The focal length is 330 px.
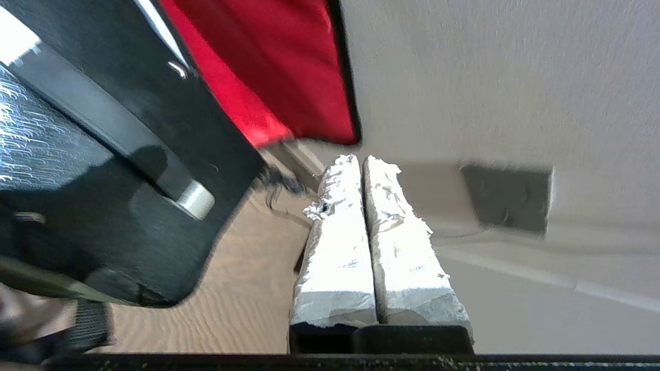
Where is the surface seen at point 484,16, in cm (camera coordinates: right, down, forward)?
(10.7, -11.8, 22.5)

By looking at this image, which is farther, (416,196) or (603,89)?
(416,196)

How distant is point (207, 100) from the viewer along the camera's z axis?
0.994 ft

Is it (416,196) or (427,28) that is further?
(416,196)

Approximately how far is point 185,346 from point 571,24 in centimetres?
56.1

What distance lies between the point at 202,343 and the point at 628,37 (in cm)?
58.4

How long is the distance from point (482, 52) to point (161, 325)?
1.595 ft

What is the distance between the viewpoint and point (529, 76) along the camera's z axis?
0.254m

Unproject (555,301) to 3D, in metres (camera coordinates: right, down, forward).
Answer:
(0.423, 0.213, 0.611)

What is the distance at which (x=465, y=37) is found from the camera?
24.5 cm

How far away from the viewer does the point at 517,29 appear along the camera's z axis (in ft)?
0.734

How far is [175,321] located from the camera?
17.97 inches

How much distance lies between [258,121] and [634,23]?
1.214 ft

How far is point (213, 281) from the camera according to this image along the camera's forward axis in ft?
1.648

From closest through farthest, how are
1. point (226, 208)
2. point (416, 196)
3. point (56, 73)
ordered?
point (56, 73), point (226, 208), point (416, 196)

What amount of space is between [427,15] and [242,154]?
0.695 ft

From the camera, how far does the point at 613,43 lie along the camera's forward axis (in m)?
0.209

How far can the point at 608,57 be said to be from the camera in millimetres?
219

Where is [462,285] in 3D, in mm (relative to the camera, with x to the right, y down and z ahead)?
(282, 207, 700)

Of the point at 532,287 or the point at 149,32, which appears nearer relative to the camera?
the point at 149,32

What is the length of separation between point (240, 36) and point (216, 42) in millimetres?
41

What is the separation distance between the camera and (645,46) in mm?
204

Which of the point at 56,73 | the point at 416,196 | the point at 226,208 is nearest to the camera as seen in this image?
the point at 56,73
